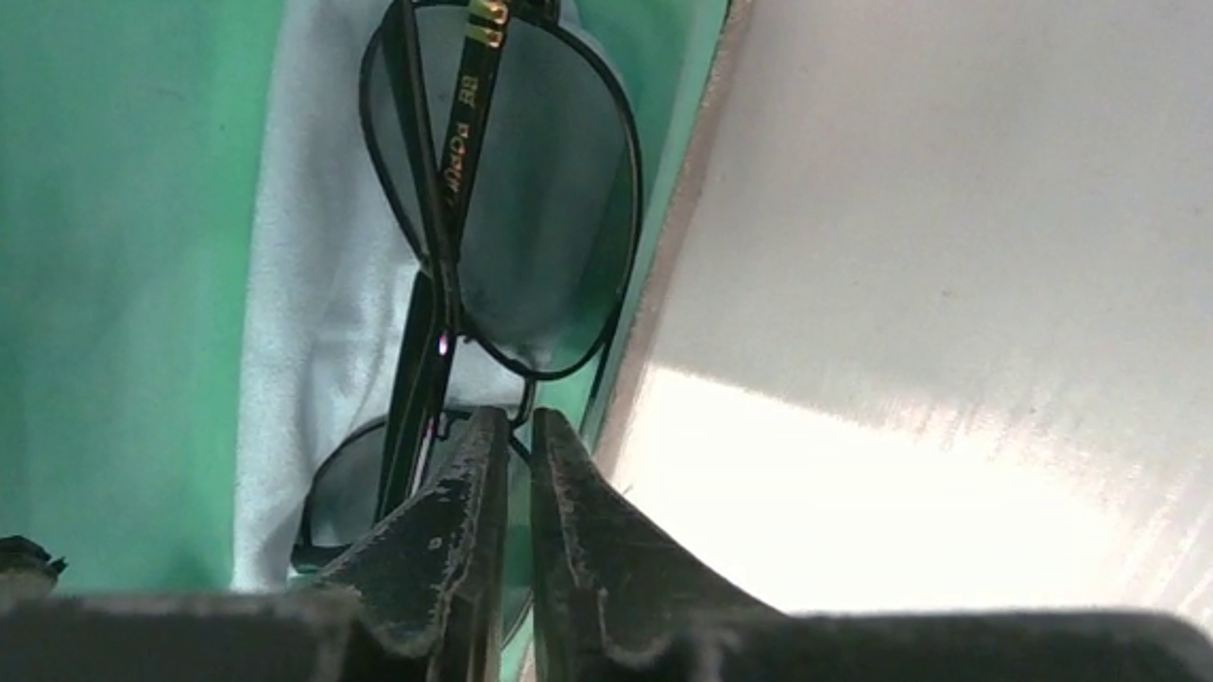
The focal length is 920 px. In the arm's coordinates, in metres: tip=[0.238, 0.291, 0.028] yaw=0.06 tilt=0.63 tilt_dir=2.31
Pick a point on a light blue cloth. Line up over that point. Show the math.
Light blue cloth: at (336, 264)
Going straight down, the gripper lands at: (569, 367)
Offset right in the image ≈ -0.036 m
Offset up in the image ≈ 0.020 m
Image right, in the arm's axes = (cos(yaw), sin(yaw)) = (cos(0.06), sin(0.06)) = (0.998, 0.060)
Image up, in the arm's axes = (-sin(yaw), cos(yaw)) = (-0.060, 0.998)
Move = offset right × image right + offset up × image up = -0.036 × (0.998, 0.060) + 0.020 × (-0.060, 0.998) = (-0.037, 0.018) m
New position = tip + move = (0.238, 0.291) + (-0.037, 0.018) = (0.201, 0.309) m
Distance to move = √((-0.037)² + 0.018²) = 0.041 m
Lined up before the move (within 0.02 m)? 0.041 ≥ 0.02, so no
